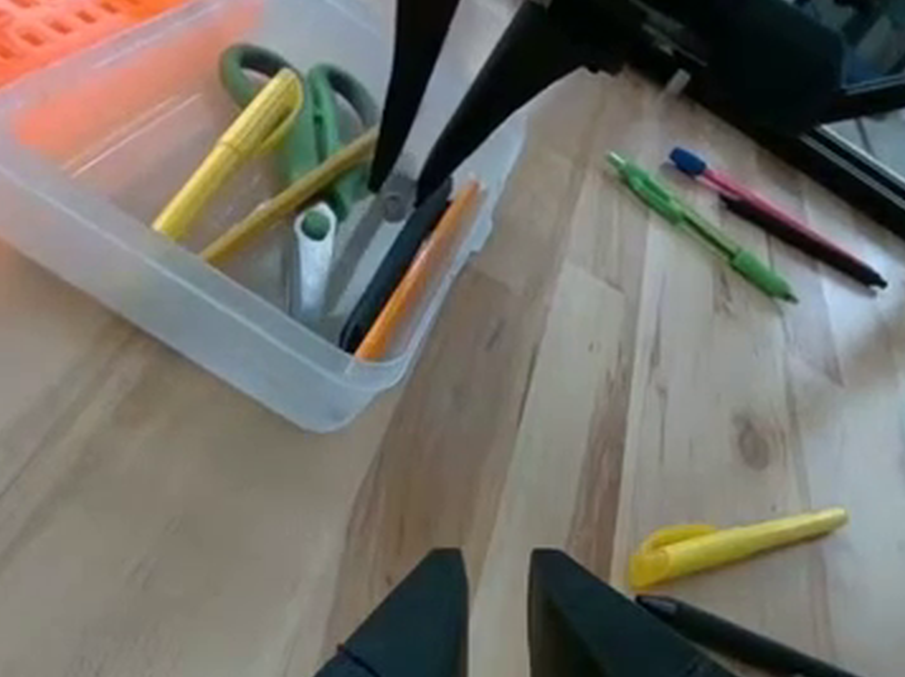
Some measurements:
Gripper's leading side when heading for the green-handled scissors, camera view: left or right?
Left.
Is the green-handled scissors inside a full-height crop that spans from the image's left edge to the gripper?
Yes.
